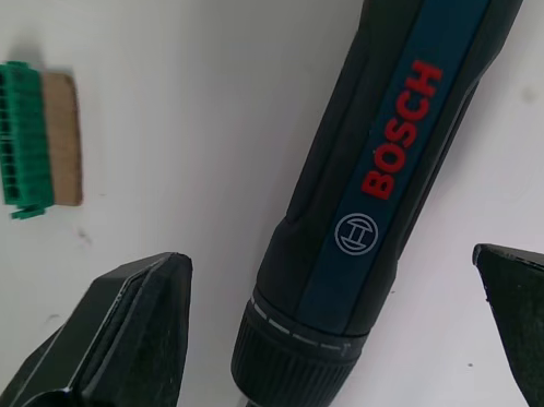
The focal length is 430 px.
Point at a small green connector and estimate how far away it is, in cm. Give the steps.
Position in the image: (13, 82)
Opposite edges: (12, 63), (31, 216)
Apparent size = √((31 - 12)² + (216 - 63)²) = 154 px
Real size ≈ 4.7 cm
Depth = focal length × real size / apparent size = 430 × 4.7 / 154 = 13.1 cm
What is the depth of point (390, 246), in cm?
10.8
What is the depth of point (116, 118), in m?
0.135
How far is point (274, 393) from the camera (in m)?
0.121
